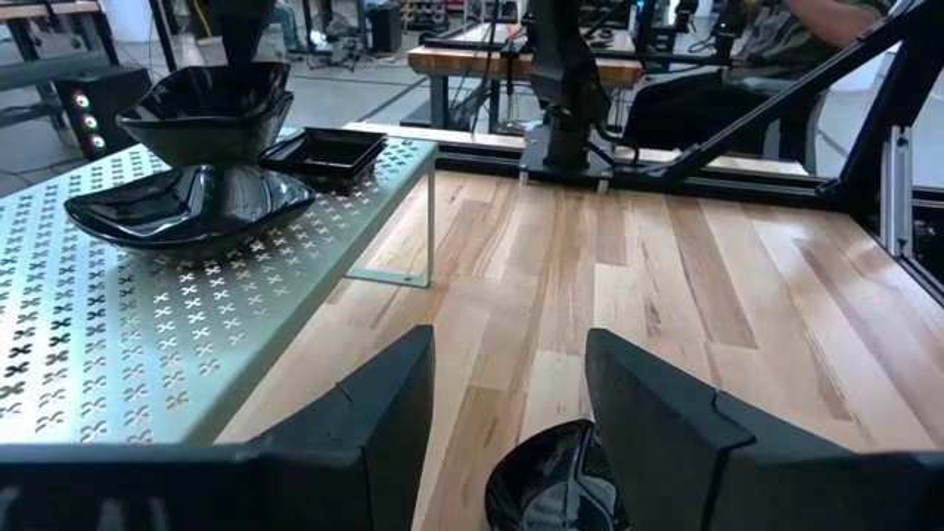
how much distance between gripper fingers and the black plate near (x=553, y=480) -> 19.6 centimetres.
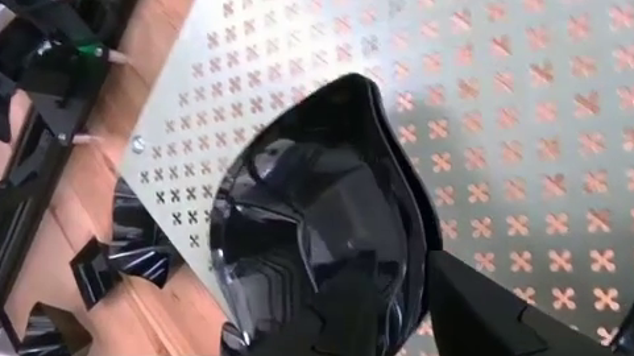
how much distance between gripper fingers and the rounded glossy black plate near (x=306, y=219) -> 3.9 centimetres.
